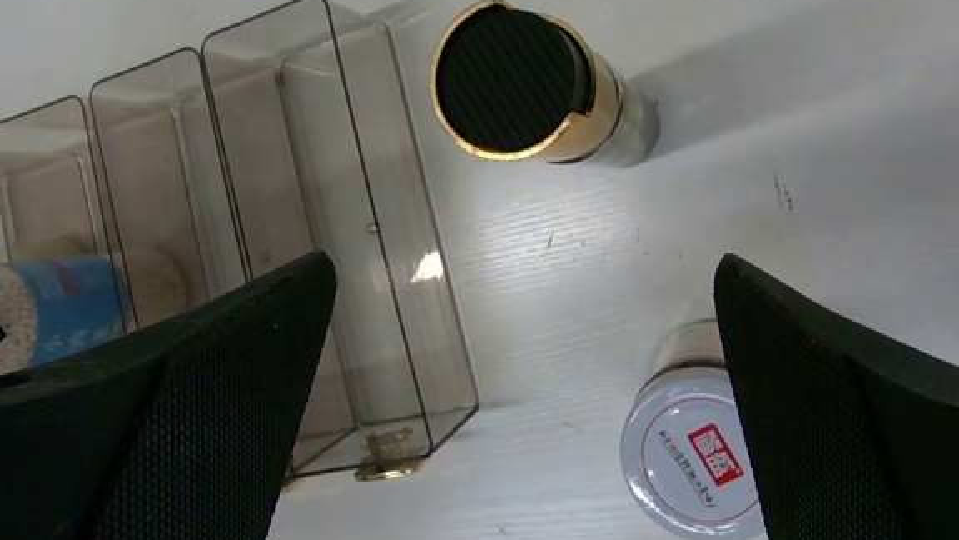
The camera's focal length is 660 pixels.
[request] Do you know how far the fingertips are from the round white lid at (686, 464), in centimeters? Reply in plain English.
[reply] Measured from the fingertips, the round white lid at (686, 464) is 13 centimeters away.
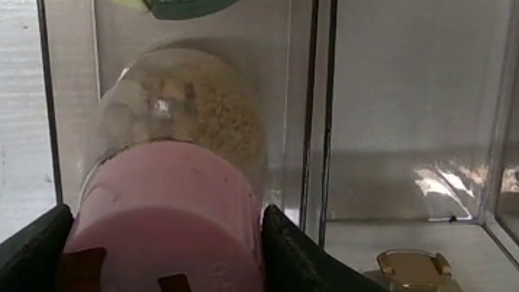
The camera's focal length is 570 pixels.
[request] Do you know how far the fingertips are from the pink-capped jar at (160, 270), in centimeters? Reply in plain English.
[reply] Measured from the fingertips, the pink-capped jar at (160, 270) is 3 centimeters away.
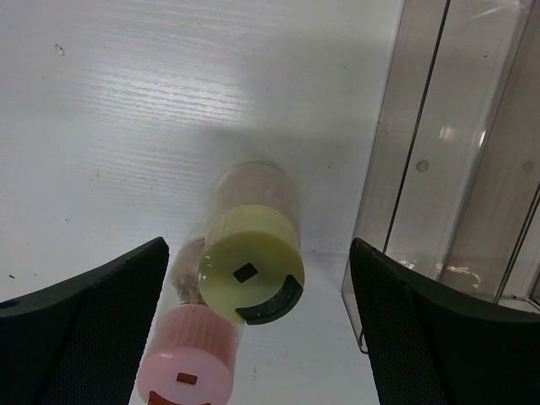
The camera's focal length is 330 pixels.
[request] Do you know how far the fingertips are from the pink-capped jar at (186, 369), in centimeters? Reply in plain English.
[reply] Measured from the fingertips, the pink-capped jar at (186, 369) is 7 centimeters away.
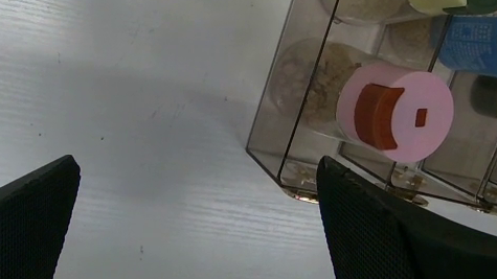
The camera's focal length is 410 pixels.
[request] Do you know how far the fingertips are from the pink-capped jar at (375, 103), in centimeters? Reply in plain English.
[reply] Measured from the fingertips, the pink-capped jar at (375, 103) is 10 centimeters away.
